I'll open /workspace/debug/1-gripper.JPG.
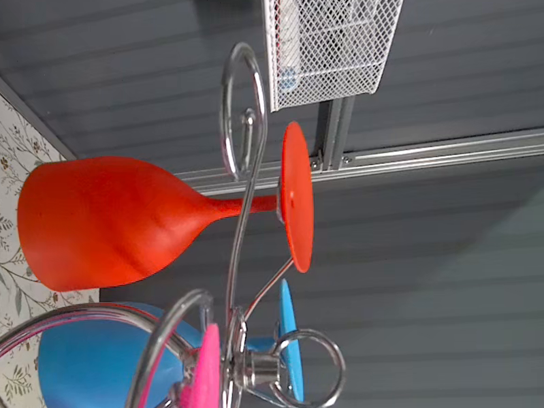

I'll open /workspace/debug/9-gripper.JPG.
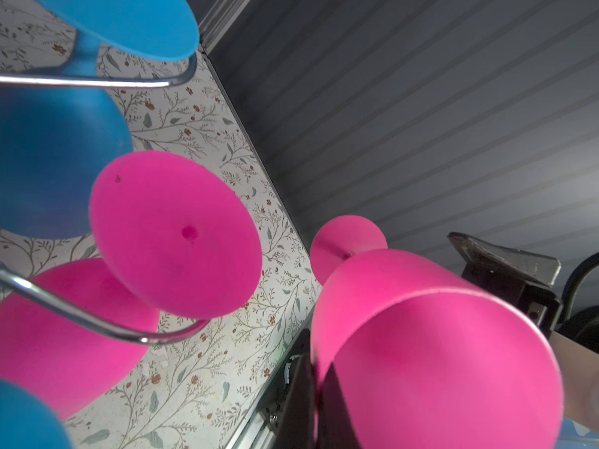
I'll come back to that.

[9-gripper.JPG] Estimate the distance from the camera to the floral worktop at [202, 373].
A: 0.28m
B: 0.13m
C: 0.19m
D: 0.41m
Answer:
D
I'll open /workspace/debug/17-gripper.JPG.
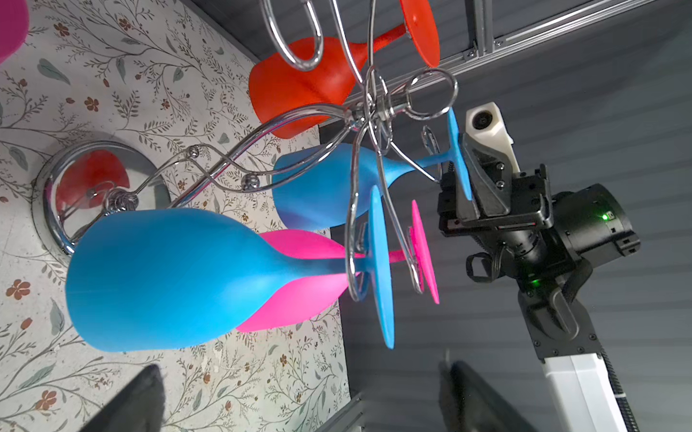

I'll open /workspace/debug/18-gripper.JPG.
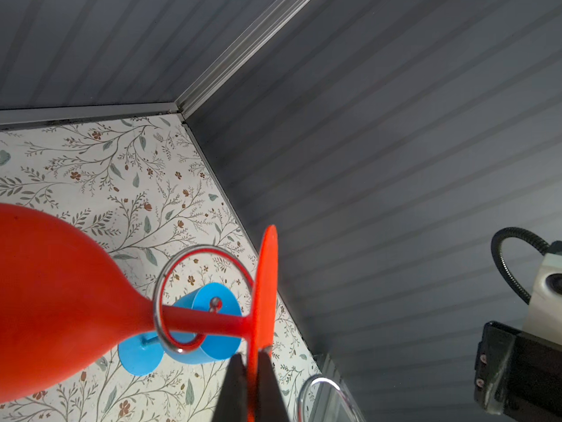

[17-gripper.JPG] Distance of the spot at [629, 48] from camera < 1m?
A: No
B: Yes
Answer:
B
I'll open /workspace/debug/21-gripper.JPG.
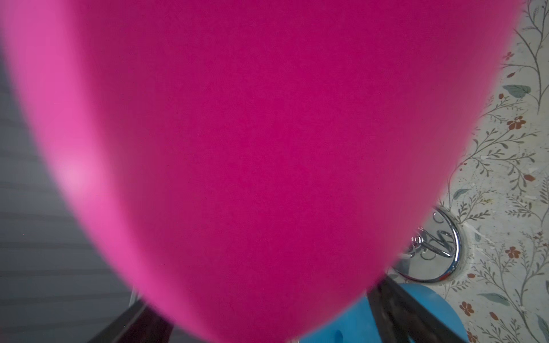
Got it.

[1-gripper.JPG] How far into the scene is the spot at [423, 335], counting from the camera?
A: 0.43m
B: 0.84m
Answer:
B
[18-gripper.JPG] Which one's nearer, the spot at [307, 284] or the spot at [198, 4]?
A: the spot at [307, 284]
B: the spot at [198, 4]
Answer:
B
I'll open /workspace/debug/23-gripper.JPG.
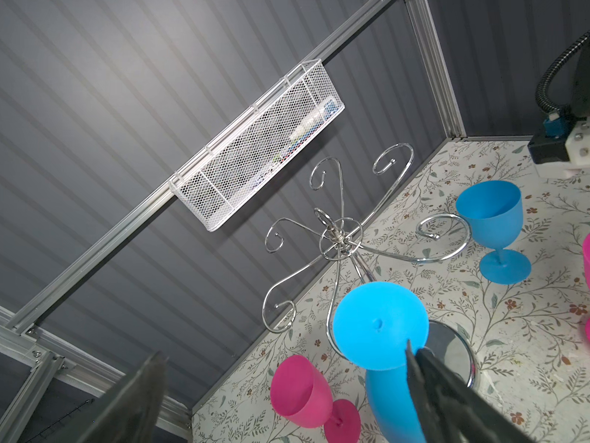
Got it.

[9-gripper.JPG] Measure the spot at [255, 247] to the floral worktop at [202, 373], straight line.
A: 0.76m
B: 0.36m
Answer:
B
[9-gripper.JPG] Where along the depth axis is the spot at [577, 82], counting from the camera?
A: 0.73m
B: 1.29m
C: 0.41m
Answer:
C
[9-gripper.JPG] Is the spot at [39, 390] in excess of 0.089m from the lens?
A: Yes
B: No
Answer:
A
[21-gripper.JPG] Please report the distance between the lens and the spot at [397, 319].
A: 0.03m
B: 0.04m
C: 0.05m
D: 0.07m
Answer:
D
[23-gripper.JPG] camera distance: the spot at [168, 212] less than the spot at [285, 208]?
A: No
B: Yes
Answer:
B
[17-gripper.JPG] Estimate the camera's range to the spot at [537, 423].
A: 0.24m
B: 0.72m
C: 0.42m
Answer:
B
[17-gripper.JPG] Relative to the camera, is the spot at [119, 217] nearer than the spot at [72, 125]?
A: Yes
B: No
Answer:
A
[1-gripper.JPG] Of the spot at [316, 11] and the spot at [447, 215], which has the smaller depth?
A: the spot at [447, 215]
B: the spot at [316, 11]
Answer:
B
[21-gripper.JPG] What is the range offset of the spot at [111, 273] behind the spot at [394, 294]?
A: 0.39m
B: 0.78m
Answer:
A
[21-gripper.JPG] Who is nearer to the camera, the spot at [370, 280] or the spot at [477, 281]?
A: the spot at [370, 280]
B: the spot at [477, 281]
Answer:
A
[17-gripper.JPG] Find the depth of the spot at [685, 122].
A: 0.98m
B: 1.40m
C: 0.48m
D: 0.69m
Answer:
D
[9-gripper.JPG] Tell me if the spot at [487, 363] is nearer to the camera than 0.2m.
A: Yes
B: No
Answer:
A
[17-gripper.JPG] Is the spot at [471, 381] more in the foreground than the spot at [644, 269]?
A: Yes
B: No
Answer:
A
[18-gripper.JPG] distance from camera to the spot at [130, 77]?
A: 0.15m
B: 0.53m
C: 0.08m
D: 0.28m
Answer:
B
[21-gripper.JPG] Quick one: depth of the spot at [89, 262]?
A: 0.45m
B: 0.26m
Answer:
A
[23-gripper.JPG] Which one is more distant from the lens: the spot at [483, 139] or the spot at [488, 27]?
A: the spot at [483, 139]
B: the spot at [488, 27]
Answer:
A
